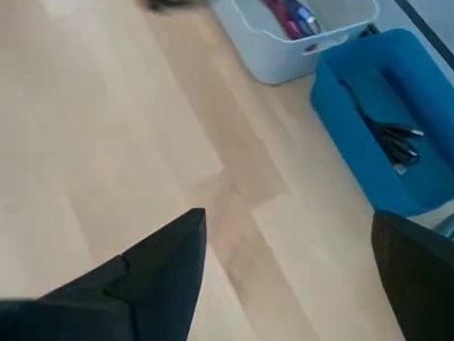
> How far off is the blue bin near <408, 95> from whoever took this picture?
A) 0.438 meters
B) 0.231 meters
A
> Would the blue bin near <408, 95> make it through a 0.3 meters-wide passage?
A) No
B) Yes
B
